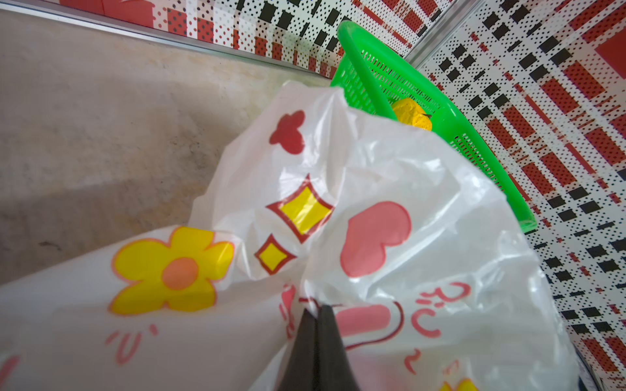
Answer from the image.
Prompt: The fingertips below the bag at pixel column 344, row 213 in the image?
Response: Yes.

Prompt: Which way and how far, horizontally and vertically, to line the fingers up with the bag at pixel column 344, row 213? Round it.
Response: 1 centimeter to the right; 4 centimeters up.

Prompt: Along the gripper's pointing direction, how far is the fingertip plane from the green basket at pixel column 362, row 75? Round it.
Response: 16 centimeters.

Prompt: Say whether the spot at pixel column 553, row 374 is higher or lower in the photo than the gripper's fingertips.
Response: In the photo, the spot at pixel column 553, row 374 appears lower than the gripper's fingertips.

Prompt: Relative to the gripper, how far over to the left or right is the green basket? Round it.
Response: 4 centimeters to the right.

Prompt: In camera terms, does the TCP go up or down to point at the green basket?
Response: Up.

